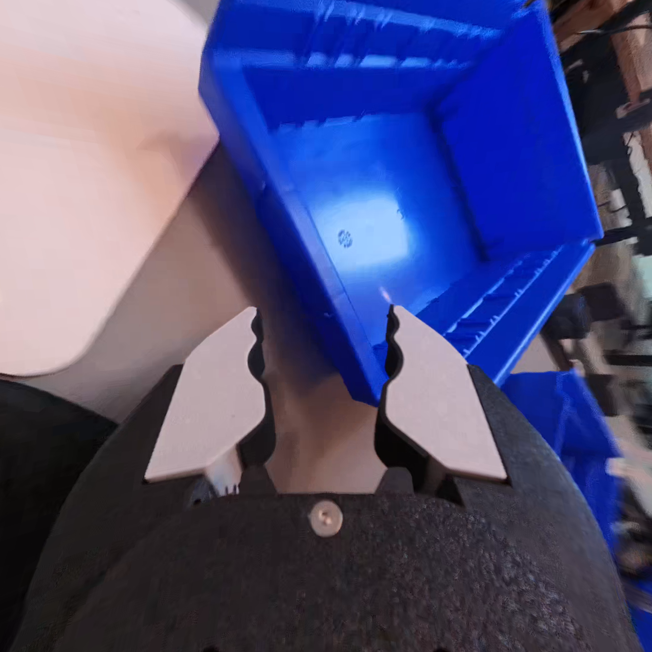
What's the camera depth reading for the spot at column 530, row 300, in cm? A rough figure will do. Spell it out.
Twenty-one centimetres

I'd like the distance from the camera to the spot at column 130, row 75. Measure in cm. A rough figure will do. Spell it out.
Fifteen centimetres

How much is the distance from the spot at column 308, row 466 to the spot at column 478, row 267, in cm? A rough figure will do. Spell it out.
Twenty-nine centimetres

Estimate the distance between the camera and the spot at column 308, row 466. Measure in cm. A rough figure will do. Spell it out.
Nineteen centimetres

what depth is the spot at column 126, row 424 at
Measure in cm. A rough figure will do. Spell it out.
Seven centimetres

